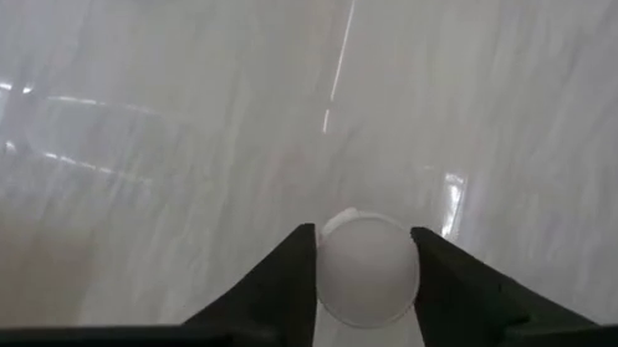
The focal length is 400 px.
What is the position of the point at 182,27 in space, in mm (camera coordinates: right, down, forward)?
(-55, -64, 178)

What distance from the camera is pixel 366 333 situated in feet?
0.492

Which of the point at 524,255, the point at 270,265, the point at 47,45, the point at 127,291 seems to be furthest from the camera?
the point at 47,45

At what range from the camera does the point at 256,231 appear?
0.529ft

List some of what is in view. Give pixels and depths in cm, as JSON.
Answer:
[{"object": "round white cap", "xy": [364, 265], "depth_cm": 9.0}]

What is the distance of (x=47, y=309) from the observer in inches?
6.67

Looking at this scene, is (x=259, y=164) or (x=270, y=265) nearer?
(x=270, y=265)

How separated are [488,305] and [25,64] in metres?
0.212

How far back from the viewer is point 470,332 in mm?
69

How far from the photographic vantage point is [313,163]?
16.1cm

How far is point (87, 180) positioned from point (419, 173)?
138mm

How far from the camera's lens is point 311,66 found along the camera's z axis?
16.7 cm

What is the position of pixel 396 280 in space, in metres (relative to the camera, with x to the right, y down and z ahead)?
(0.020, 0.024, 0.090)

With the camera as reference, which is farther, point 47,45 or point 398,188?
point 47,45

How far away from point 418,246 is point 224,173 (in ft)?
0.313

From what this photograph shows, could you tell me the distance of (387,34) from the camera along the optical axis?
16.4 centimetres

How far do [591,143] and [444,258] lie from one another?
0.105 metres

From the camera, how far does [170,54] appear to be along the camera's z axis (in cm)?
17.7
